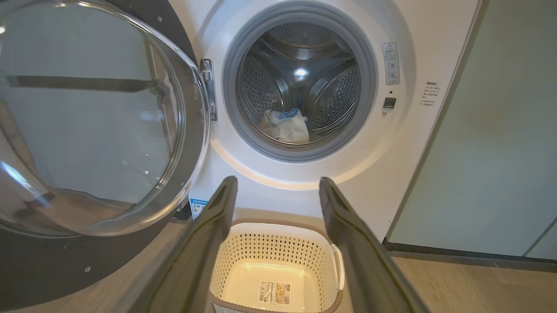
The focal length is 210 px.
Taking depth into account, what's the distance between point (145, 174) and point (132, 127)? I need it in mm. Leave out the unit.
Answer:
87
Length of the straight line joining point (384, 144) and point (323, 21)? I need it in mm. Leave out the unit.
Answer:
291
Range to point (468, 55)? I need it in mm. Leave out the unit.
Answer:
366
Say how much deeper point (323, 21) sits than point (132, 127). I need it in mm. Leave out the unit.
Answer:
71
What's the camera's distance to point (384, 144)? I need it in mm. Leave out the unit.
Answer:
482
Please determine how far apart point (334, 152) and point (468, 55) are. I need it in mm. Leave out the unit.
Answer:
313
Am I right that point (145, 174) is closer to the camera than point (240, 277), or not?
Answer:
yep
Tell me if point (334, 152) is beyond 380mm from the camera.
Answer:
yep
